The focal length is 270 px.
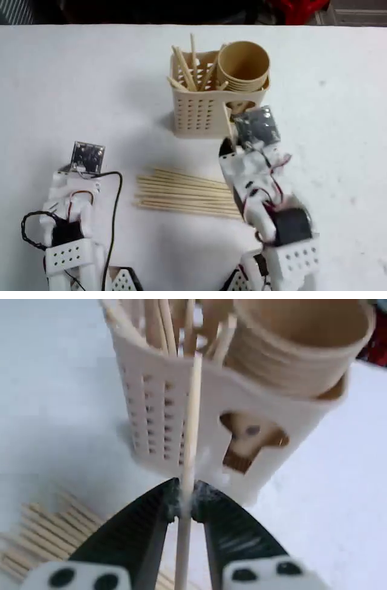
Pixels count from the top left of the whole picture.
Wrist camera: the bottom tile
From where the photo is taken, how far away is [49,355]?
1.094 feet

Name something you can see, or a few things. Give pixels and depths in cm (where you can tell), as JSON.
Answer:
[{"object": "single chopstick", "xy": [192, 415]}, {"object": "cream perforated basket", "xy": [158, 415], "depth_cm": 20.0}]

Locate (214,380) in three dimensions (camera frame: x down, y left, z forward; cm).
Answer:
(-3.6, -0.9, 15.4)

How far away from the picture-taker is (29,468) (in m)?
0.27

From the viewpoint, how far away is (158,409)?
19.4 centimetres

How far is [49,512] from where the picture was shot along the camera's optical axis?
250mm

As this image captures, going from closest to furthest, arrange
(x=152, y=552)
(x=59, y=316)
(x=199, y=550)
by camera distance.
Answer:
(x=152, y=552), (x=199, y=550), (x=59, y=316)

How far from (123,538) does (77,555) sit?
0.048ft

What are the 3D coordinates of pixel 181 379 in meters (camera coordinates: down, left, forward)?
(-0.039, 0.010, 0.161)

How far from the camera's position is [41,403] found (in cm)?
30.2

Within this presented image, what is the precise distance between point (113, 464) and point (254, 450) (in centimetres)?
15.1

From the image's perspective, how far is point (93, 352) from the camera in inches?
13.58

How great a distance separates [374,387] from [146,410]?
0.34 m

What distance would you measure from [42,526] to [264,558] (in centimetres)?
22.9

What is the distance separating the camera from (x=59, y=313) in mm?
369

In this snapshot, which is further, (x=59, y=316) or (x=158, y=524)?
(x=59, y=316)

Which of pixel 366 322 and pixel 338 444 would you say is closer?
pixel 366 322

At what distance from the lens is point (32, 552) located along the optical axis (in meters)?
0.23
